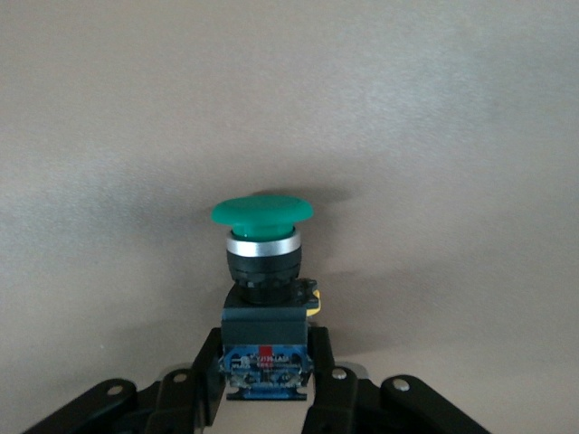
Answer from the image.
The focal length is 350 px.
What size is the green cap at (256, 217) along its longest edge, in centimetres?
3.7 cm.
